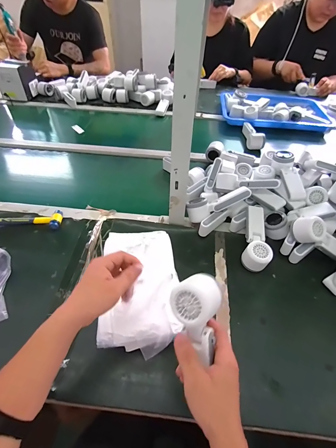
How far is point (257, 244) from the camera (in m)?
0.595
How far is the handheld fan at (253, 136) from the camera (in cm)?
99.5
